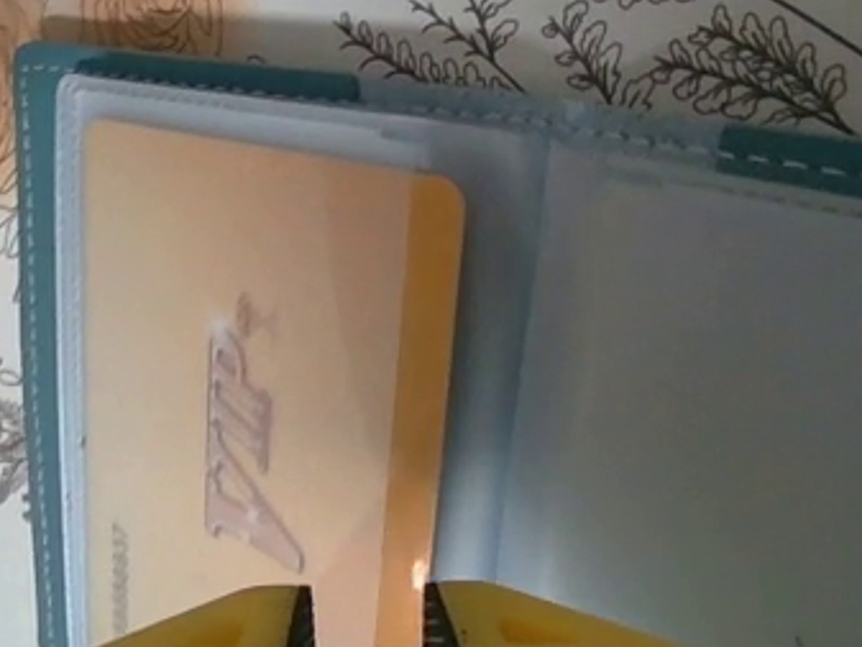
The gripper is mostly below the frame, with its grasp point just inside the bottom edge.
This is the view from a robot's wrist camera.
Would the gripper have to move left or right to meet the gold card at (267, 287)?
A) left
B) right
A) left
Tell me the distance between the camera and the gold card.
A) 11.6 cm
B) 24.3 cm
A) 11.6 cm
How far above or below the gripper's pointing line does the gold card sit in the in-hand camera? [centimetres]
1.8 cm up
